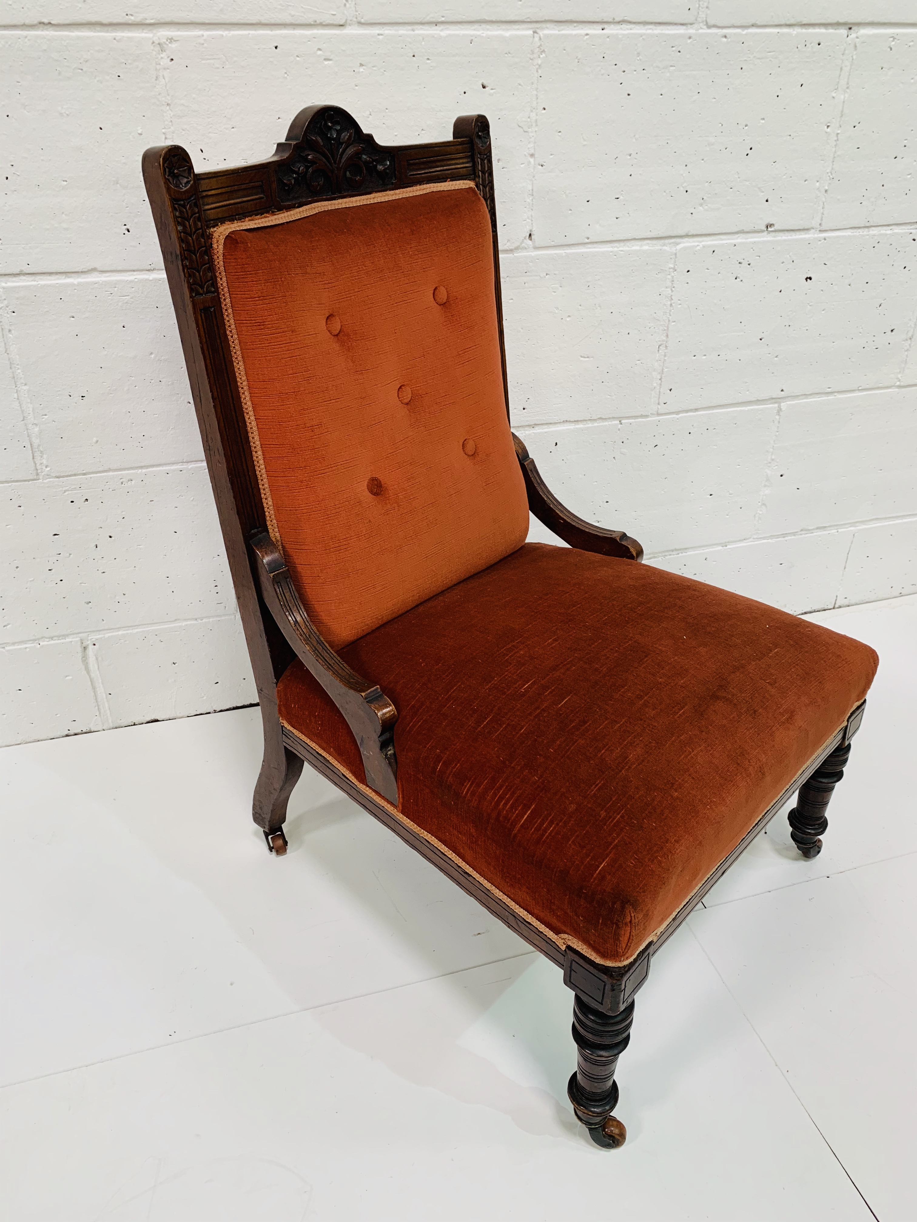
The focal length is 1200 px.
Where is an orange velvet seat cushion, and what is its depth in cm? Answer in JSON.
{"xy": [591, 730], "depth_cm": 124.6}
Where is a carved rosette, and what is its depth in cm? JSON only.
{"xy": [334, 160], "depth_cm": 136.4}
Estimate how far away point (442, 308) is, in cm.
145.1
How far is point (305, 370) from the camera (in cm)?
131.2
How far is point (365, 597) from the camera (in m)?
1.413
